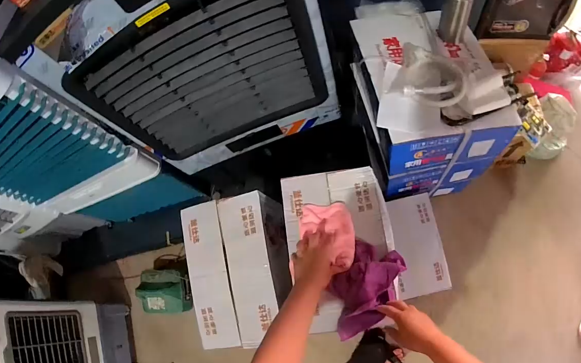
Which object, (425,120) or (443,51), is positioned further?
(443,51)

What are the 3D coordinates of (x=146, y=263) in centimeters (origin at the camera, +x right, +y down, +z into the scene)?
(-79.8, 41.7, 155.5)

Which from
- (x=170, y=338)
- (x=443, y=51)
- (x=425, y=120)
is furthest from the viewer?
(x=170, y=338)

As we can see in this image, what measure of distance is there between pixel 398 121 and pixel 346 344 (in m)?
0.824

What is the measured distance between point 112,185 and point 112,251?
870 mm

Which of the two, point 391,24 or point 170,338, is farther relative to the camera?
point 170,338

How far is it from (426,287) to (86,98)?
3.599ft

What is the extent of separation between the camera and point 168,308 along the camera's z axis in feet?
4.420

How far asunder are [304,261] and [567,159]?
4.912 ft

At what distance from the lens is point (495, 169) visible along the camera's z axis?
4.091 feet

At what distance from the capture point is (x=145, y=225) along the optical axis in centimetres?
153.0

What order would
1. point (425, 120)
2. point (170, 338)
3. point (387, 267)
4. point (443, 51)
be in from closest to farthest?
point (387, 267)
point (425, 120)
point (443, 51)
point (170, 338)

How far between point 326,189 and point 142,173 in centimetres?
68.1

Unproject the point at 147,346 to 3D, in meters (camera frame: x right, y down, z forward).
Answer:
(-0.734, 0.770, 1.285)

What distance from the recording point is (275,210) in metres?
0.843

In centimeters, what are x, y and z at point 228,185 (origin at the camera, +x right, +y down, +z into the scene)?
(-29.4, 1.2, 147.1)

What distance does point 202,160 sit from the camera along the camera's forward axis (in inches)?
41.39

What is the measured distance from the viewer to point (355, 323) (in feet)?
1.897

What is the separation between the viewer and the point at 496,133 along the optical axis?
2.257 ft

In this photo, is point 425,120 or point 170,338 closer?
point 425,120

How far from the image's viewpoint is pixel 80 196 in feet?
3.404

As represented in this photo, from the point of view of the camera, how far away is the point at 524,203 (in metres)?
1.152

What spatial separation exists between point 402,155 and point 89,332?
4.821 ft
